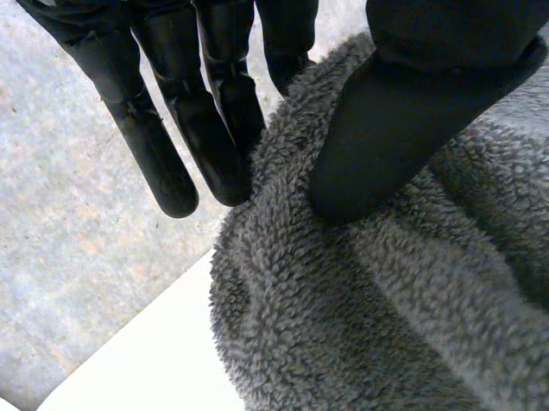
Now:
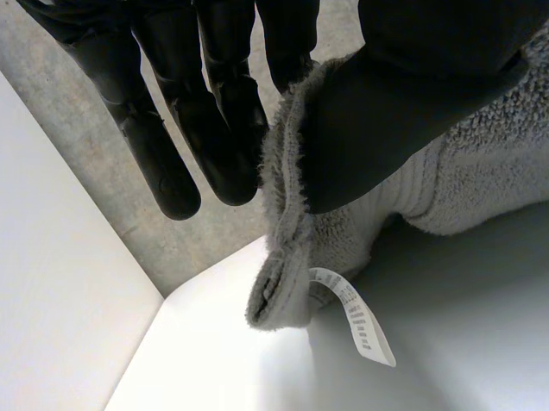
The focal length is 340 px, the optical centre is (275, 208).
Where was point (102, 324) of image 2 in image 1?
out of view
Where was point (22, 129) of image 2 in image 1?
out of view
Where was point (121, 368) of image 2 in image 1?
out of view
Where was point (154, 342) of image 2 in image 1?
out of view
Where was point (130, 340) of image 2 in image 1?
out of view
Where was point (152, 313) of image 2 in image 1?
out of view
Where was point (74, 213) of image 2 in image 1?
out of view
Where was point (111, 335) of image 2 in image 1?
out of view
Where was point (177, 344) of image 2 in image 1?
out of view
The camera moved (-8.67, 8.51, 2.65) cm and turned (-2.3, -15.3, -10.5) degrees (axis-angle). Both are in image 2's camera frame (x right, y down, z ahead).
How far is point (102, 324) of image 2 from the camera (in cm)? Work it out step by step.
Same point in image 1: out of view, so can't triangulate
Estimated depth ≈ 44.0 cm
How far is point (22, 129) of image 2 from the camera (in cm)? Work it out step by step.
Same point in image 1: out of view, so can't triangulate
Estimated depth ≈ 52.1 cm
